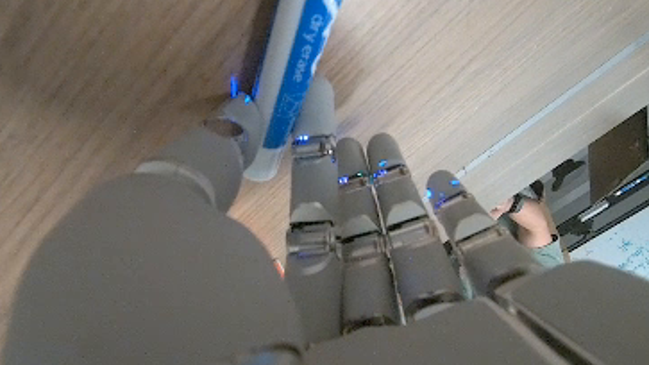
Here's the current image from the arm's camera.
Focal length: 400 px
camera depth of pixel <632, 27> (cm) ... 22.8
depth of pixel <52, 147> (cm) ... 9.0
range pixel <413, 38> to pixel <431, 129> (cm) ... 6.8
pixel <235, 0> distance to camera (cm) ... 9.1
